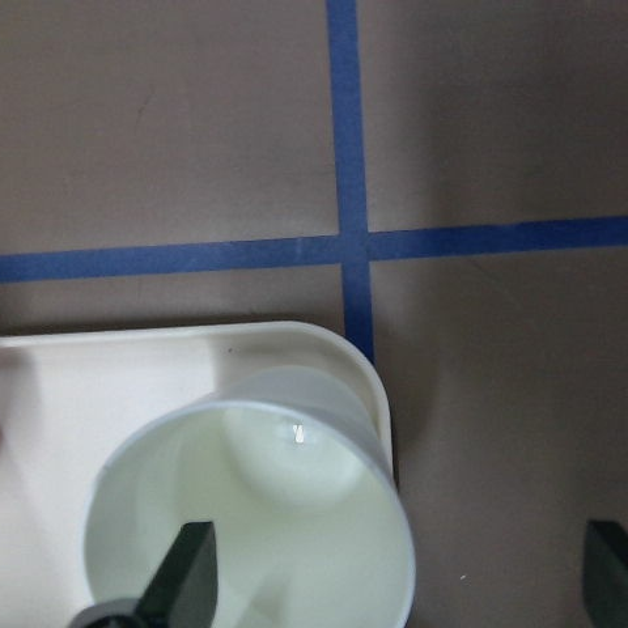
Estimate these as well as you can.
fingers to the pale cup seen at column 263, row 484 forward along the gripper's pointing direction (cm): 6.0
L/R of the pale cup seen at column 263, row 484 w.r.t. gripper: left
